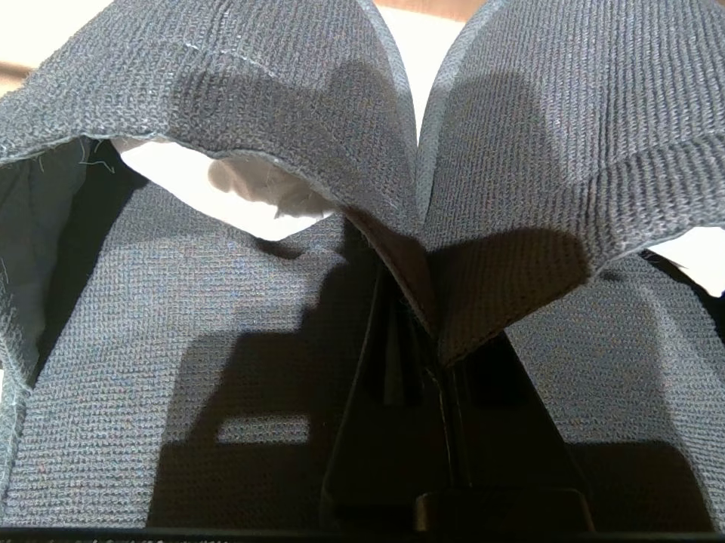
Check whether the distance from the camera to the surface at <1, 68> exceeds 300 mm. Yes.
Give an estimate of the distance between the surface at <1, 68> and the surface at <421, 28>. The distance is about 42.5 cm.
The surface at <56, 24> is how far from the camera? It's about 49.4 cm away.
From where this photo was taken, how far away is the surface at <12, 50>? It's roughly 50.0 cm from the lens.
